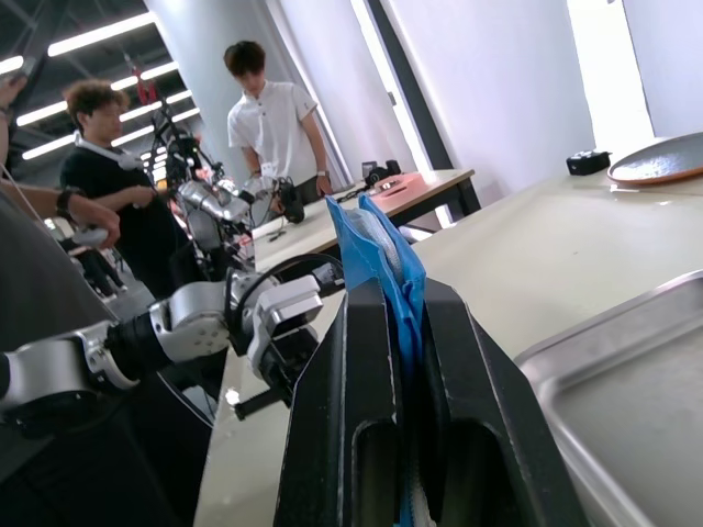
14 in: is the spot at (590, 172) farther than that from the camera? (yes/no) yes
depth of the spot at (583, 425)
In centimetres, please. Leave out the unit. 26.6
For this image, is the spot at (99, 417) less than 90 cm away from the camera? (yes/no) yes
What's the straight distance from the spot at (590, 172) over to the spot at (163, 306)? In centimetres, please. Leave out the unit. 72.0
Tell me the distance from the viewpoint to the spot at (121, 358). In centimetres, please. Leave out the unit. 36.9
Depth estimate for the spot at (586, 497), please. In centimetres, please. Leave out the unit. 22.4
